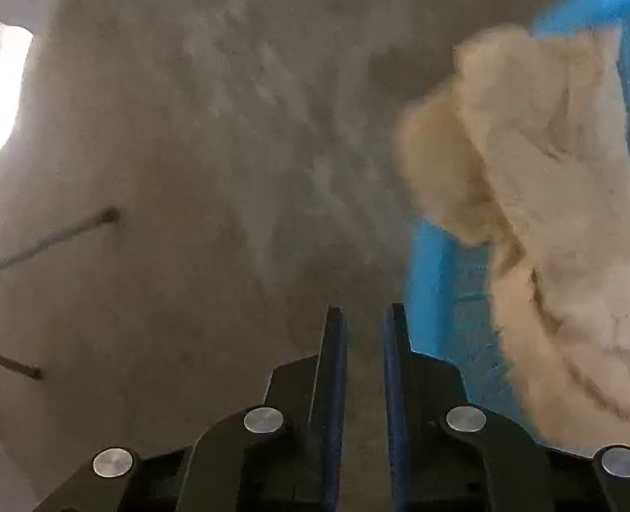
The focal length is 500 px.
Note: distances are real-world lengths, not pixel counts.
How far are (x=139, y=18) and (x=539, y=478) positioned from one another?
0.703 m

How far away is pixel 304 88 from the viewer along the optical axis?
433mm

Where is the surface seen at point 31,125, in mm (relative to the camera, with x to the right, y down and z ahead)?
(-522, -219, 766)

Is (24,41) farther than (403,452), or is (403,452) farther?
(24,41)

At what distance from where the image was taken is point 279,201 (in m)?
0.439

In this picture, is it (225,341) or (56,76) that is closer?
(225,341)

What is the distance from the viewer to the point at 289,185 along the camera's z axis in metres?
0.434

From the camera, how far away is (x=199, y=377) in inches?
19.18

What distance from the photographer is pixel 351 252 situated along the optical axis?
39.7cm

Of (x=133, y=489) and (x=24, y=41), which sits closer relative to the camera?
(x=133, y=489)

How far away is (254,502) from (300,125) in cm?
39.3

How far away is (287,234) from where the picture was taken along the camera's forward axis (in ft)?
1.422

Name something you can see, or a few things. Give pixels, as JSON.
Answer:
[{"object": "crumpled beige cloth", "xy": [567, 238]}]

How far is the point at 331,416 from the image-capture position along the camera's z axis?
88mm

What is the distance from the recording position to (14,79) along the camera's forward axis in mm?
849

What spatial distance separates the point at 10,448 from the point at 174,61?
77.7 centimetres

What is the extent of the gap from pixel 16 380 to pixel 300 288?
64.4 centimetres

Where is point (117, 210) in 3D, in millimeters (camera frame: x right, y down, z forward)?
(-248, -52, 579)
